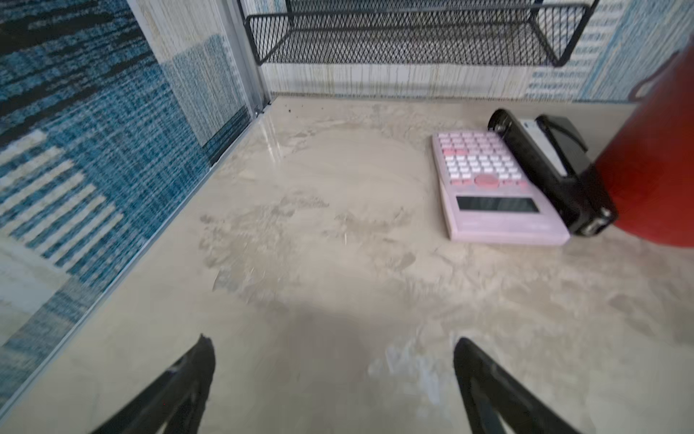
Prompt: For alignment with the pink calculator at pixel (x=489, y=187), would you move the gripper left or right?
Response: right

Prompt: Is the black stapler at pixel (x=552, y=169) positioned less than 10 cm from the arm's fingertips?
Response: no

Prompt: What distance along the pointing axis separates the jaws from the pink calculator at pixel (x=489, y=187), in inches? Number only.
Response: 5.6

